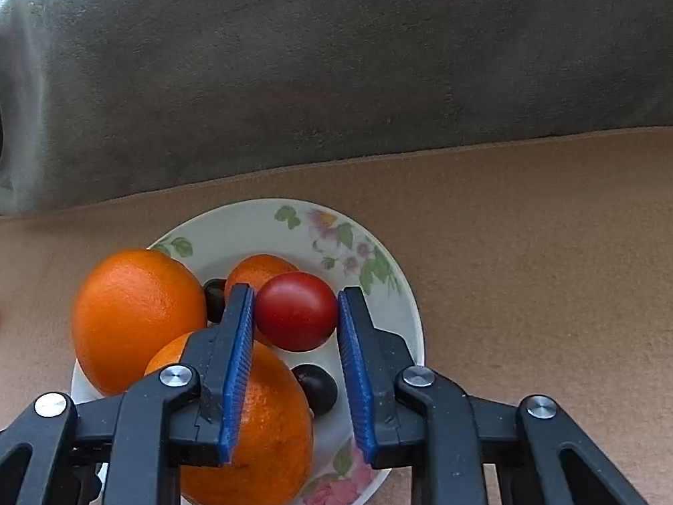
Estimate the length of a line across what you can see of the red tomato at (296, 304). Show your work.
Real size: about 2.3 cm
Edge pixels: (296, 271), (296, 350)
Apparent size = 350 - 271 = 79 px
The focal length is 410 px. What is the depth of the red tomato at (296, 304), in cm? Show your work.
Distance from the camera = focal length * real size / apparent size = 410 * 2.3 / 79 = 11.9 cm
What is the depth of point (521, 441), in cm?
5.9
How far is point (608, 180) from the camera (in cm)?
16.9
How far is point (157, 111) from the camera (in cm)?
21.8
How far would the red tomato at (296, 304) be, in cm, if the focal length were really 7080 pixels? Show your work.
Distance from the camera = focal length * real size / apparent size = 7080 * 2.3 / 79 = 206.1 cm
